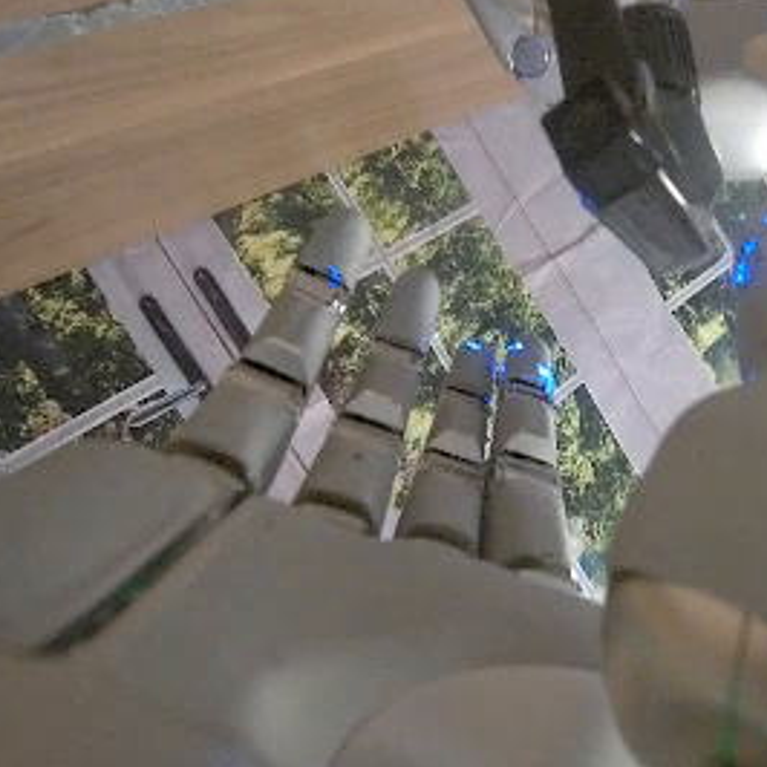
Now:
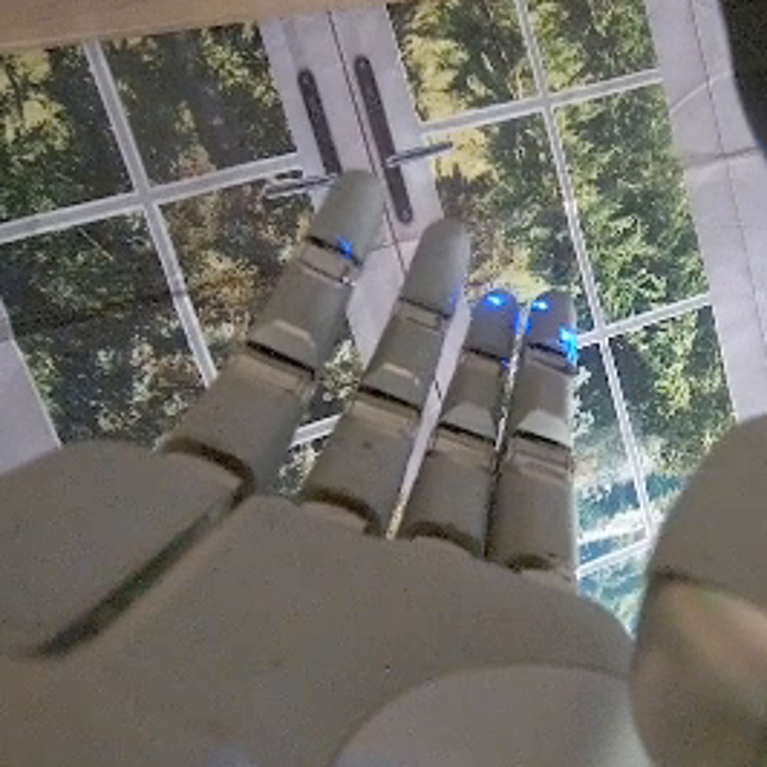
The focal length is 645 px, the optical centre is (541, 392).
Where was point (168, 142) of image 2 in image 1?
[13, 407]
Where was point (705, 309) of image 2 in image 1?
[580, 389]
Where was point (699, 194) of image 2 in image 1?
[541, 294]
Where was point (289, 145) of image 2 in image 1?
[146, 369]
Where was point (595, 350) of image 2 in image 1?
hidden
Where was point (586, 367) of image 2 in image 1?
hidden
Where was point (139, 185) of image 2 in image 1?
out of view
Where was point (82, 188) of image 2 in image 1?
out of view
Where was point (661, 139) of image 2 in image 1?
[495, 259]
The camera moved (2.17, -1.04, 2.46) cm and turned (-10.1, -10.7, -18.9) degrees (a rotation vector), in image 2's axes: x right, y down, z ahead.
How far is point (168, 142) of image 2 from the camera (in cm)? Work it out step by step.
In image 1: (13, 407)
Lens distortion: small, but non-square pixels can throw off triangulation
Depth ~ 48.6 cm
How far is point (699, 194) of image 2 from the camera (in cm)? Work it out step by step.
In image 1: (541, 294)
Lens distortion: small, but non-square pixels can throw off triangulation
Depth ~ 61.0 cm
